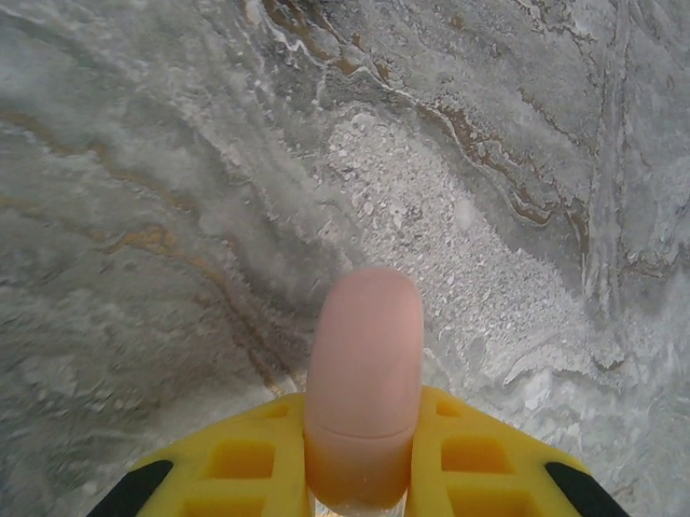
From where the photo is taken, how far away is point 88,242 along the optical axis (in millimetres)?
90

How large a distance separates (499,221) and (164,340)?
0.137m

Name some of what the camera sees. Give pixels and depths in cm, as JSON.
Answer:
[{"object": "salmon-pink round charging case", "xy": [364, 345], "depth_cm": 7.3}]

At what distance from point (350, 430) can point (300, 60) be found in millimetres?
102

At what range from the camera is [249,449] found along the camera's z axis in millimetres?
68

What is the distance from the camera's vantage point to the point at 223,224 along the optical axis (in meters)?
0.108

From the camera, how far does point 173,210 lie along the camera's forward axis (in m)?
0.101

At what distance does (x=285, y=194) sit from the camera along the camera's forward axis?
11.8 cm

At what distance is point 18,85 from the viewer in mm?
84

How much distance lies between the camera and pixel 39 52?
0.281 ft

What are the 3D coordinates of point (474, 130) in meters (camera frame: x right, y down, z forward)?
(0.050, -0.051, 0.169)

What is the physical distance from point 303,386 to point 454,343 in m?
0.065

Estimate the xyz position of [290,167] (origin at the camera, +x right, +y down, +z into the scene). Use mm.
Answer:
(-17, -26, 120)

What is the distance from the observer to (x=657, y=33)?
0.289 meters

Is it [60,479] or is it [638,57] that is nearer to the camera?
[60,479]

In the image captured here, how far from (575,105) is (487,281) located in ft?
0.388

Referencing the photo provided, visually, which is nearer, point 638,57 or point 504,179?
point 504,179

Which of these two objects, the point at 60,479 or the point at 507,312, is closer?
the point at 60,479
